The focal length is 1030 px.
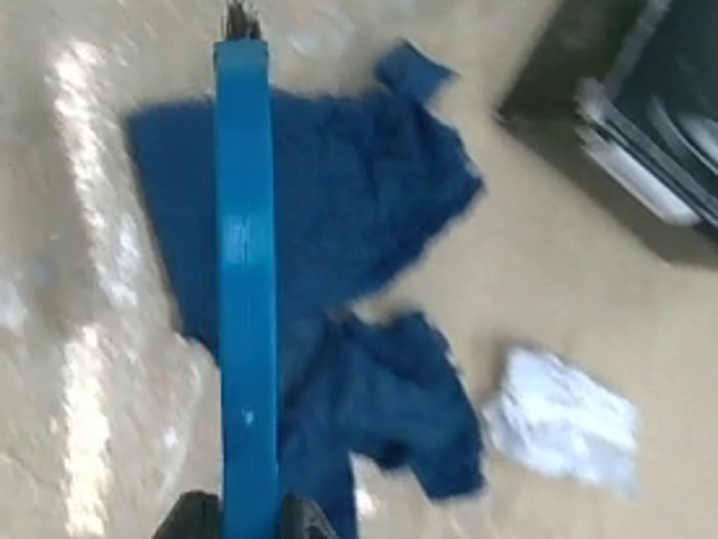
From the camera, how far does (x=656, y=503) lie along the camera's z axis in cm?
41.4

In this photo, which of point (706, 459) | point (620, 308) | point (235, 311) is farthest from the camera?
point (706, 459)

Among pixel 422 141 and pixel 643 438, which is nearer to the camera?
pixel 422 141

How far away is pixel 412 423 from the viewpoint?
330 mm

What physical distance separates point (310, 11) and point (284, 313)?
3.64 inches

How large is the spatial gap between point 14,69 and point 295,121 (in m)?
0.083

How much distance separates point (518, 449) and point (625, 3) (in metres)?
0.146

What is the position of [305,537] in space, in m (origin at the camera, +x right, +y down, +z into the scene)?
(-0.006, 0.032, 0.118)

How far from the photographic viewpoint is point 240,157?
143 mm

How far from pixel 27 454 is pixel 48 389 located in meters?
0.021

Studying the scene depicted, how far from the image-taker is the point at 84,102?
0.973 feet

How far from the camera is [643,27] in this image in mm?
313

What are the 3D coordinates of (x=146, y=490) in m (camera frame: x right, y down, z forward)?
(-0.068, 0.071, 0.319)

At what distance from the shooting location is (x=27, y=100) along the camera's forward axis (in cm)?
28.9

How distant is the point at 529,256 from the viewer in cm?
37.1

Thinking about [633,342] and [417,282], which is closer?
[417,282]

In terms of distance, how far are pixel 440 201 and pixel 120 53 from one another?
0.109 metres

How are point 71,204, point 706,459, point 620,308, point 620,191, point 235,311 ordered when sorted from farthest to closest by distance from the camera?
point 706,459 > point 620,308 > point 620,191 > point 71,204 > point 235,311

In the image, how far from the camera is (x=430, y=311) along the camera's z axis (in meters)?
0.356

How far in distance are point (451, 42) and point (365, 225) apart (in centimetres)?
6.7

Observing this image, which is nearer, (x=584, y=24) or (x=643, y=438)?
(x=584, y=24)

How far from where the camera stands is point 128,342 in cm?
31.1

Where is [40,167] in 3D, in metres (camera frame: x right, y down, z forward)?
(-0.092, -0.029, 0.293)
